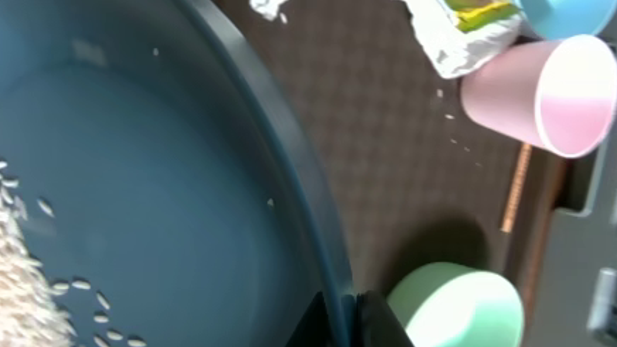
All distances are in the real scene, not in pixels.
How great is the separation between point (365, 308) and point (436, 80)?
10.95 inches

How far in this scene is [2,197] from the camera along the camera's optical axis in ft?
0.477

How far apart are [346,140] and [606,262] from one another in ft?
0.818

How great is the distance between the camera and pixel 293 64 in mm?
289

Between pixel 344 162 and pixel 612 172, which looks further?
pixel 612 172

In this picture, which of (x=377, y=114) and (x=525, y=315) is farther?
(x=525, y=315)

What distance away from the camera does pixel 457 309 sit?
0.383 meters

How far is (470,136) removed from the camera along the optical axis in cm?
35.5

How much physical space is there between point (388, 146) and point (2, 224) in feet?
0.783

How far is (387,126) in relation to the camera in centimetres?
32.4

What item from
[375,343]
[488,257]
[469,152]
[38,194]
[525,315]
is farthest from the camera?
[525,315]

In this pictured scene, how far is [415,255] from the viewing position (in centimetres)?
36.1

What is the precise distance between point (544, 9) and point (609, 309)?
257 mm

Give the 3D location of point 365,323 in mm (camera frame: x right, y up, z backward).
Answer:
(10, -25, -78)

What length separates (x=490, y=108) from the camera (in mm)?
310

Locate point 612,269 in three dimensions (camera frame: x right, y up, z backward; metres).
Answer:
(0.251, -0.080, -0.364)

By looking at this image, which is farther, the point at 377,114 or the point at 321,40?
the point at 377,114

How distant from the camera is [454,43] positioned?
300mm

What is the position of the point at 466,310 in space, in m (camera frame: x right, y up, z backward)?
(0.134, -0.116, -0.385)

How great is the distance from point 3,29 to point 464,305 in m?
0.365

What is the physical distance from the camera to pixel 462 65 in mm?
311

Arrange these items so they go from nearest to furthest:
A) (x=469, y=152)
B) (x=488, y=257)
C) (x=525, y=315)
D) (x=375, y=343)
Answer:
(x=375, y=343)
(x=469, y=152)
(x=488, y=257)
(x=525, y=315)

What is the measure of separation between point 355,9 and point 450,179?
152 millimetres
